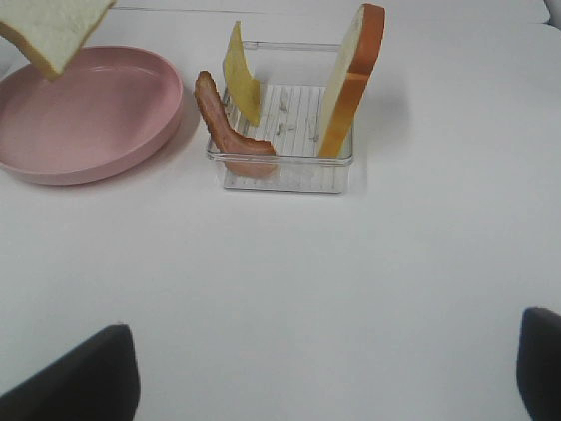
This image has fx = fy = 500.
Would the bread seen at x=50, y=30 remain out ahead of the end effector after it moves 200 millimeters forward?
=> yes
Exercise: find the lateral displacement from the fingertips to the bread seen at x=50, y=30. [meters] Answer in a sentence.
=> The left/right gap between the gripper fingers and the bread seen at x=50, y=30 measures 0.212 meters left.
